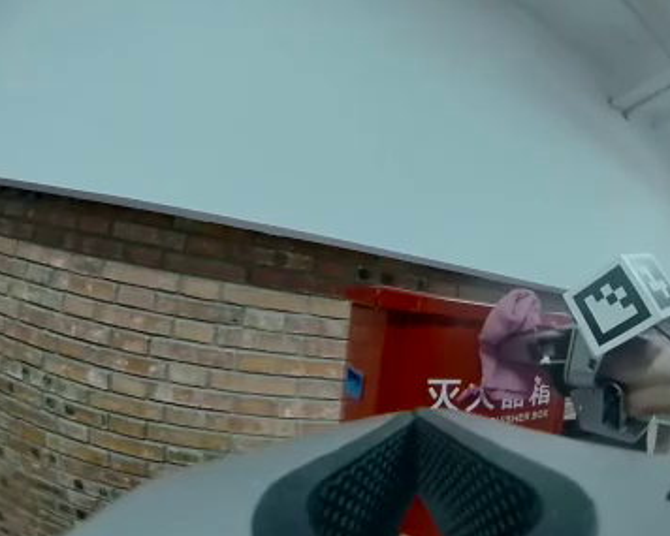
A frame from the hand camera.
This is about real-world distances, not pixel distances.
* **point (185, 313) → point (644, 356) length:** 91 centimetres
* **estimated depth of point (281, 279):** 82 centimetres
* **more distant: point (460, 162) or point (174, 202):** point (460, 162)
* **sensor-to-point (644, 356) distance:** 14 centimetres
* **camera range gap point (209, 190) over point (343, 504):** 64 centimetres
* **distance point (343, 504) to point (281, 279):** 76 centimetres
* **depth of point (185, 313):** 76 centimetres
